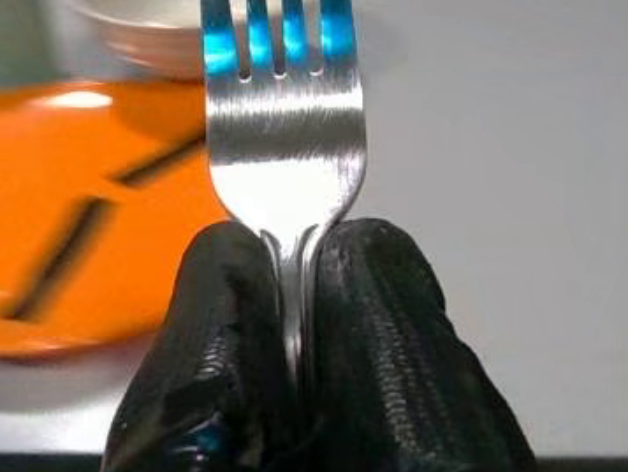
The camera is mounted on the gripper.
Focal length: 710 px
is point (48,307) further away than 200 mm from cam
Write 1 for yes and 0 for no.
1
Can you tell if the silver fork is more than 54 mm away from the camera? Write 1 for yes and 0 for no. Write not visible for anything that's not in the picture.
1
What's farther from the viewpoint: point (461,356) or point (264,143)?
Point (264,143)
